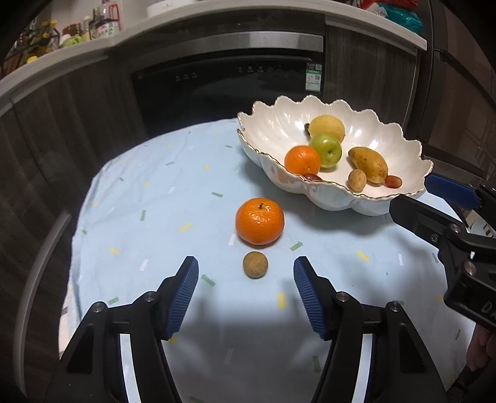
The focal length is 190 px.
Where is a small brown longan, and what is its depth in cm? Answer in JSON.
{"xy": [255, 264], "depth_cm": 15.2}
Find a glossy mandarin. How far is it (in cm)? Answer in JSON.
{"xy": [259, 221], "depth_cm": 16.4}
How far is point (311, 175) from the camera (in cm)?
20.2
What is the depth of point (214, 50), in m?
0.375
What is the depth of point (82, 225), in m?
0.196
